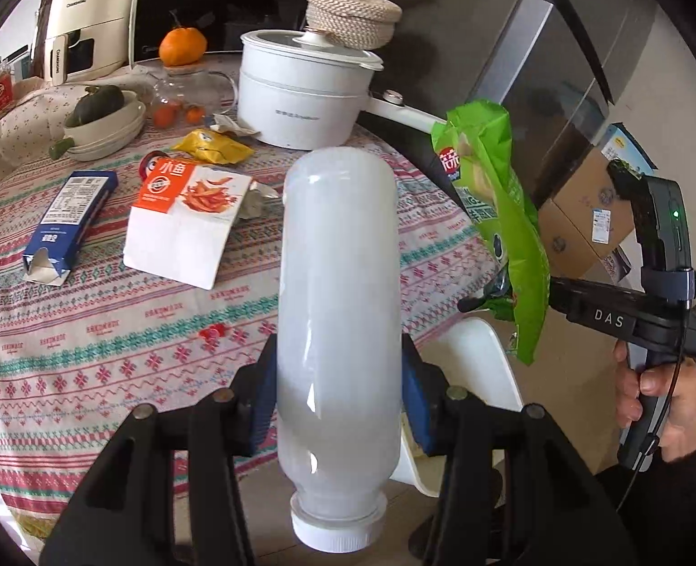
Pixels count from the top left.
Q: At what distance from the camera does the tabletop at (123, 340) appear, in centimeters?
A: Roughly 18.9 cm
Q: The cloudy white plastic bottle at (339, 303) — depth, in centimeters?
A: Roughly 10.1 cm
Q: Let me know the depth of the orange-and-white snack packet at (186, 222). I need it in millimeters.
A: Roughly 238 mm
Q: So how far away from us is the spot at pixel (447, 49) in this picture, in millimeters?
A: Roughly 411 mm
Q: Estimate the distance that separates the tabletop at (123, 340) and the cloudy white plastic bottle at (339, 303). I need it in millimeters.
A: Roughly 224 mm
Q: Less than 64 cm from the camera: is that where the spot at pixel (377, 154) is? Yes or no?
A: Yes
